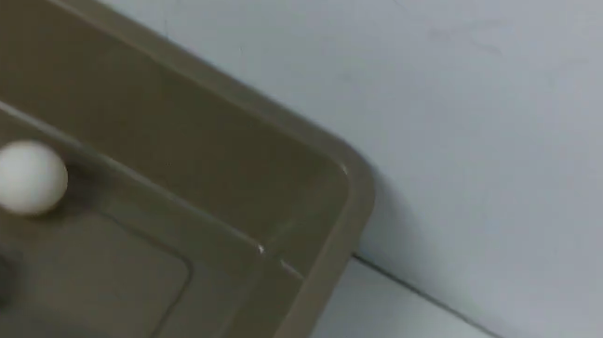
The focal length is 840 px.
**Depth to the spot at pixel (x=399, y=10), please. Give it in m. Just the number.**
0.367

**Checking: how far is the spot at pixel (x=545, y=128) from my camera right now? Give it in m. Just the number.**
0.380

**Tell me the distance from the viewpoint to the spot at pixel (x=431, y=240). Give it in m. Just the number.**
0.482

**Looking at this photo, would you say the spot at pixel (x=577, y=200) is nearer to the camera than the spot at pixel (x=347, y=328)?**
yes

**Depth ordering question: the spot at pixel (x=445, y=20) in front of the spot at pixel (x=43, y=42) relative to the camera?**
yes

**The spot at pixel (x=577, y=200) from the spot at pixel (x=399, y=10), distance? Give it in m. Just the number.**
0.130

